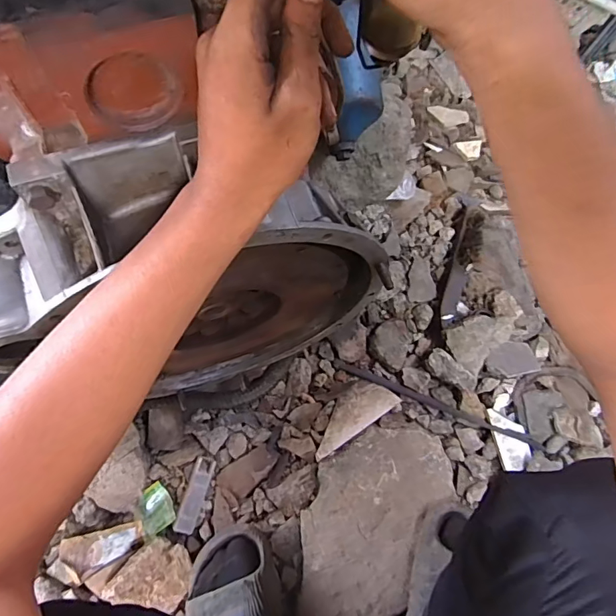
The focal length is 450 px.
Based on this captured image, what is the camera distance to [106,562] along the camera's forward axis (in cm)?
58.5

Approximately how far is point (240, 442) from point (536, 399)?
0.45m

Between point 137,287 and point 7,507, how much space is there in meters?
0.12

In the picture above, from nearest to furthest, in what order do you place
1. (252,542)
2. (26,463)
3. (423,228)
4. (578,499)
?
1. (26,463)
2. (578,499)
3. (252,542)
4. (423,228)

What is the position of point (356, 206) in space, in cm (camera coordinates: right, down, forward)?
(6.8, -14.1, 63.0)

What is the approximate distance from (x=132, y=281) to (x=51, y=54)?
0.392 ft

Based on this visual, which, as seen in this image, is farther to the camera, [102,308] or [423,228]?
[423,228]

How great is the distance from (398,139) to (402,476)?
0.46m

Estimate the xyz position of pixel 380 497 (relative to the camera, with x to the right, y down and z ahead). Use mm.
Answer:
(101, 264, 628)

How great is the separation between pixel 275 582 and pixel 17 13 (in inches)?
24.65

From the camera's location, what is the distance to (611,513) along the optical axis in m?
0.27

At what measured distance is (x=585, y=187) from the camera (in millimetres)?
222

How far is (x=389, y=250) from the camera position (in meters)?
0.77

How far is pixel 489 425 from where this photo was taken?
664mm

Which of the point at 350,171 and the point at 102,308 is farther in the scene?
the point at 350,171

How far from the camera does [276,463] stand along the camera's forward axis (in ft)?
2.16

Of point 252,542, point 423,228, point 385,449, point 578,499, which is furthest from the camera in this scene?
point 423,228

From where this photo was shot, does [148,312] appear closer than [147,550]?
Yes

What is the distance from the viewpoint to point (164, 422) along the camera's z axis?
24.78 inches

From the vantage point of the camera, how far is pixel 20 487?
217 millimetres

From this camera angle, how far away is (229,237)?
25.2cm

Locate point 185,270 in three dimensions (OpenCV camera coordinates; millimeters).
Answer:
(-66, -20, 244)

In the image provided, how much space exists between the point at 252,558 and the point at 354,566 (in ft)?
0.45
